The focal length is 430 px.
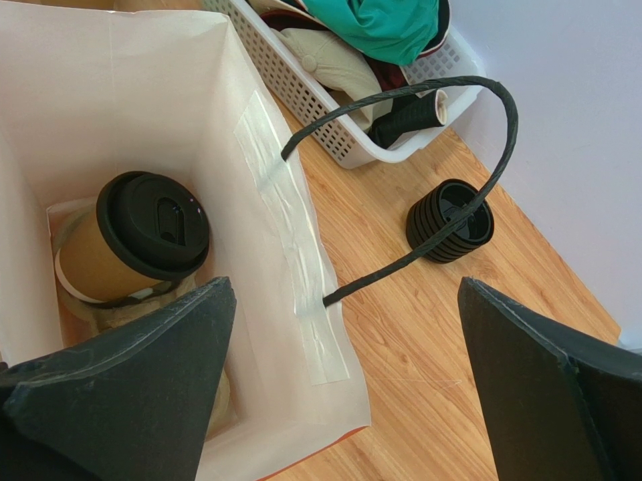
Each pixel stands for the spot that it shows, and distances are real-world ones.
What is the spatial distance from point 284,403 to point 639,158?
523 mm

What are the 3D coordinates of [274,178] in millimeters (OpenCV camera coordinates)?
(-24, -33, 231)

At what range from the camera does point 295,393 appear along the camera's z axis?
24.8 cm

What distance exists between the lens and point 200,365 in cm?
11.9

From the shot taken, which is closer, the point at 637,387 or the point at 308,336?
the point at 637,387

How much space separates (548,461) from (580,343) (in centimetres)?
2.4

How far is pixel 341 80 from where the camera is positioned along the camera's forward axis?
0.429 metres

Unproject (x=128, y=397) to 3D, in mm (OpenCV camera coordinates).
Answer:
(-36, 29, 83)

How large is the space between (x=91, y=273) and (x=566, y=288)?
2.088ft

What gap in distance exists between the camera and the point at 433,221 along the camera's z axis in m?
0.500

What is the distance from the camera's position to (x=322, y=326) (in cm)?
20.4

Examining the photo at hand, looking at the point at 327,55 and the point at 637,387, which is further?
the point at 327,55

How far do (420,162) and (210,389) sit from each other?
1.771 feet

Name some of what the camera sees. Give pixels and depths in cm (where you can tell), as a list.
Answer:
- handle [511, 122]
- coffee [143, 235]: 30.4 cm

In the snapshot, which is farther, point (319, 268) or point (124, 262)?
point (124, 262)

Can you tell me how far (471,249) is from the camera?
0.502 meters

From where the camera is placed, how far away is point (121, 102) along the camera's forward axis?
0.253m

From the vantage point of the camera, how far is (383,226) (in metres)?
0.549
